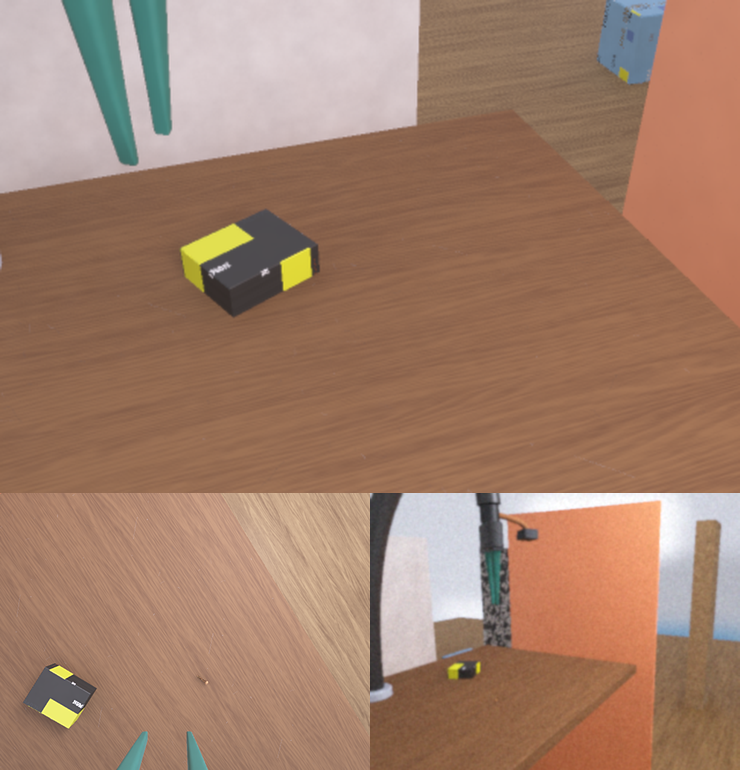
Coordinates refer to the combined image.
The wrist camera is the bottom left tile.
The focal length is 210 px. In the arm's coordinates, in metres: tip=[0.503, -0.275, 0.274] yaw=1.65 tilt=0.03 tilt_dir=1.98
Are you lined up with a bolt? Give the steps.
Bolt: pixel (202, 679)
Spot straight below the gripper: (172, 665)
Error right in the picture ≈ 0.054 m
Error up in the picture ≈ -0.023 m
Picture right, in the arm's axes = (cos(yaw), sin(yaw)) = (cos(1.65), sin(1.65)) = (-0.079, 0.997)
Picture up, in the arm's axes = (-sin(yaw), cos(yaw)) = (-0.997, -0.079)
Move = error right × picture right + error up × picture up = 0.054 × (-0.079, 0.997) + (-0.023) × (-0.997, -0.079) = (0.019, 0.056) m
Target = tip + move = (0.503, -0.275) + (0.019, 0.056) = (0.522, -0.219) m
Distance to move = √(0.019² + 0.056²) = 0.059 m
Lined up (within 0.02 m)? 0.059 ≥ 0.02, so no
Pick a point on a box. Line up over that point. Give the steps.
Box: pixel (60, 695)
Spot straight below the gripper: (172, 665)
Error right in the picture ≈ -0.181 m
Error up in the picture ≈ -0.042 m
Picture right, in the arm's axes = (cos(yaw), sin(yaw)) = (cos(1.65), sin(1.65)) = (-0.079, 0.997)
Picture up, in the arm's axes = (-sin(yaw), cos(yaw)) = (-0.997, -0.079)
Move = error right × picture right + error up × picture up = -0.181 × (-0.079, 0.997) + (-0.042) × (-0.997, -0.079) = (0.056, -0.177) m
Target = tip + move = (0.503, -0.275) + (0.056, -0.177) = (0.559, -0.452) m
Distance to move = √(0.056² + (-0.177)²) = 0.186 m
Lined up to begin with (within 0.02 m)? 0.186 ≥ 0.02, so no
